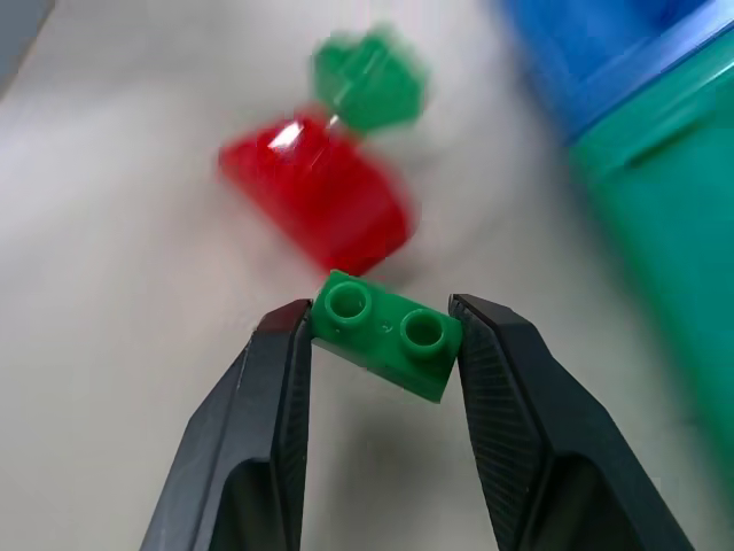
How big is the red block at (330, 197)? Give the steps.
Actual span: about 5.4 cm
Edge pixels: (260, 130), (390, 254)
Span in pixels = sqrt((390 - 260)^2 + (254 - 130)^2) = 180 px
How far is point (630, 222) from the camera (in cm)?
10.7
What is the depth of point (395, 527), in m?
0.087
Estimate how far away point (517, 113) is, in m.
0.168
